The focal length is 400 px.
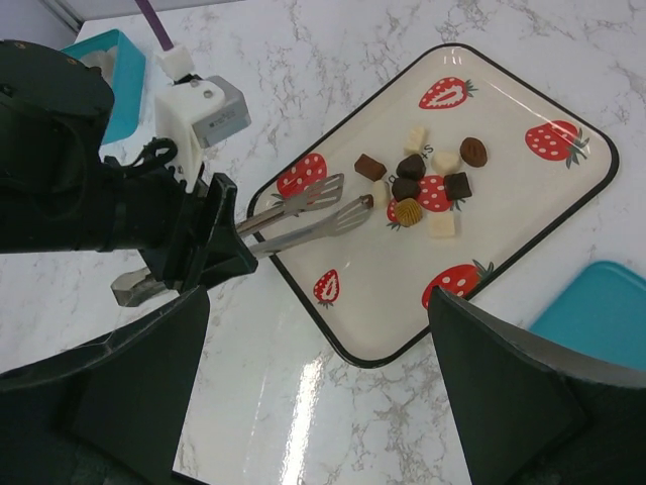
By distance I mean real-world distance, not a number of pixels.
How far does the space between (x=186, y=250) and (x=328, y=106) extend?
0.328m

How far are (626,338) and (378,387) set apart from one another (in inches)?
8.97

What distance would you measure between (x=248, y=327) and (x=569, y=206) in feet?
1.203

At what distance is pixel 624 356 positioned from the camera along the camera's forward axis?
342 mm

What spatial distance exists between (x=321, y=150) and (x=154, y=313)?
41.8 cm

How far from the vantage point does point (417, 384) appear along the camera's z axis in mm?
389

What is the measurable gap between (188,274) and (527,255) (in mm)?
326

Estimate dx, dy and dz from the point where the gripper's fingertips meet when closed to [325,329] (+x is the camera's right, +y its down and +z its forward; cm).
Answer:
(0.6, 7.1, 26.8)

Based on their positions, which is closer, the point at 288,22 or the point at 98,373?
the point at 98,373

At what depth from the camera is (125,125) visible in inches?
24.68

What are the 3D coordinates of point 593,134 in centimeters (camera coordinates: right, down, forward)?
(28.3, -11.3, 40.6)

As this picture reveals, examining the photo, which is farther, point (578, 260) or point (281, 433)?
point (281, 433)

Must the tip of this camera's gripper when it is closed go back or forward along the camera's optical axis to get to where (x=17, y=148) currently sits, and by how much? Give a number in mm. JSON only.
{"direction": "forward", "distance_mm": 36}

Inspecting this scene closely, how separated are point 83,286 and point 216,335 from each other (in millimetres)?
241

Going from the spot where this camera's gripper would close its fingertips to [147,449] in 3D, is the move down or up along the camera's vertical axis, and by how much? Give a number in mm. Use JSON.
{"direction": "down", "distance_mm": 31}

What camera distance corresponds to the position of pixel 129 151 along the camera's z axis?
629 mm

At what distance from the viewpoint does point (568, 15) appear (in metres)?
0.476

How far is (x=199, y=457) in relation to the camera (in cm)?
42.9

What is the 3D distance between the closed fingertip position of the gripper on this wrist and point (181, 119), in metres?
0.157

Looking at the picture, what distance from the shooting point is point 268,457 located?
40.8 cm

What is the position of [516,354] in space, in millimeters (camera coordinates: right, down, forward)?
(42, 24, 84)

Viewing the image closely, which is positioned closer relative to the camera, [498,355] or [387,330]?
[498,355]

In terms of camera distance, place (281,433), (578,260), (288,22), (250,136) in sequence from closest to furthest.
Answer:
(578,260) → (281,433) → (250,136) → (288,22)

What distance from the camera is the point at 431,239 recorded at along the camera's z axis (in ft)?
1.411

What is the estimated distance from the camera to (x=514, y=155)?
0.433 m

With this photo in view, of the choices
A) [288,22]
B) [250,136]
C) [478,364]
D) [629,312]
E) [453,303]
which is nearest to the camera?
[478,364]

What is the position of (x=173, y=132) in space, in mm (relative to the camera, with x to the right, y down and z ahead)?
(-97, -72, 256)
